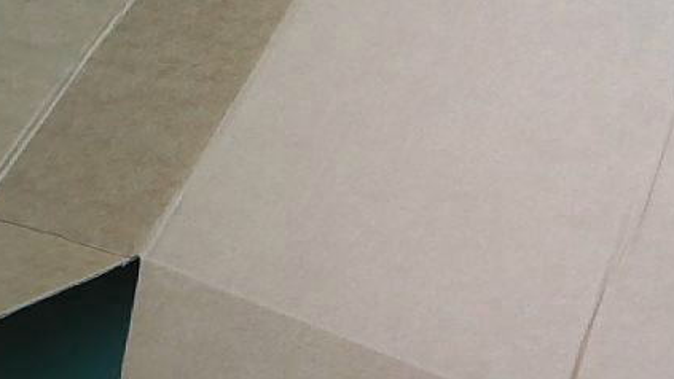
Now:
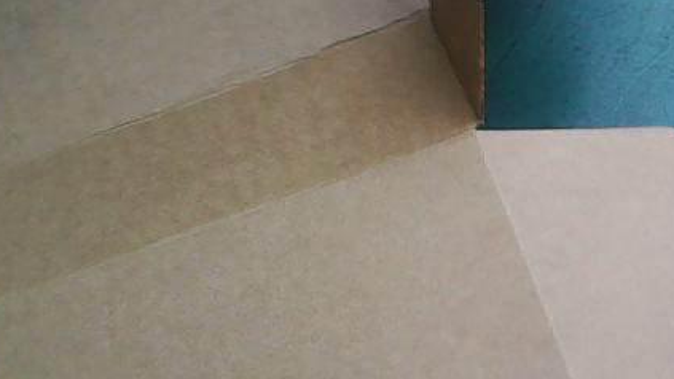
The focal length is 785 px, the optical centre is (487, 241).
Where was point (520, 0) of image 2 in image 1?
out of view
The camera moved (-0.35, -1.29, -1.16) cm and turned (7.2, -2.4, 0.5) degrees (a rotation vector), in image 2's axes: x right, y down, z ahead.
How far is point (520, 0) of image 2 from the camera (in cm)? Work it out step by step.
Same point in image 1: out of view, so can't triangulate
Depth ≈ 47.6 cm
